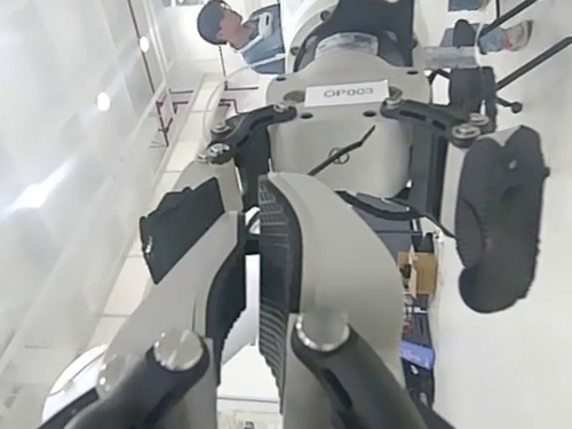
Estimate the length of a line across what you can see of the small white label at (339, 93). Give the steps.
Real size ~ 3.5 cm
Endpoints: (305, 96), (387, 91)
Size in the image = sqrt((387 - 305)**2 + (96 - 91)**2) = 82 px
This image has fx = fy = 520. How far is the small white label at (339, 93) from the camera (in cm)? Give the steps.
Distance = focal length * real size / size in the image = 520 * 3.5 / 82 = 22.2 cm
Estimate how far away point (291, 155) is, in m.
0.213
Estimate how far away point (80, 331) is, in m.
5.368
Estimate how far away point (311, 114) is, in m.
0.213
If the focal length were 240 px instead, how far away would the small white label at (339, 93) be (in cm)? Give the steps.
Distance = focal length * real size / size in the image = 240 * 3.5 / 82 = 10.2 cm
